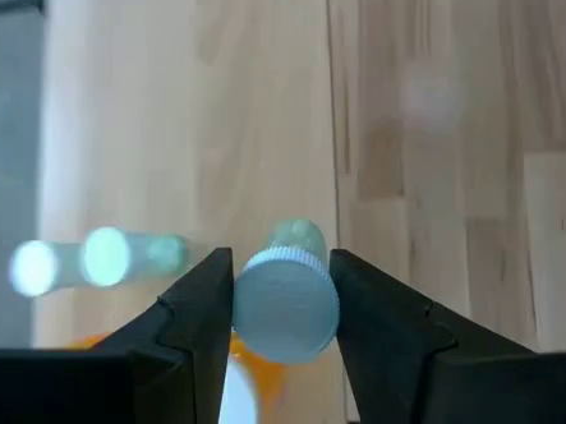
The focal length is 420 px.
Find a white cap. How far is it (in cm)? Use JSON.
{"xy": [286, 296], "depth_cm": 9.4}
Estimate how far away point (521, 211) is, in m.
0.315
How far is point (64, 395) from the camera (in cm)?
3.4
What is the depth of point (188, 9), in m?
0.253
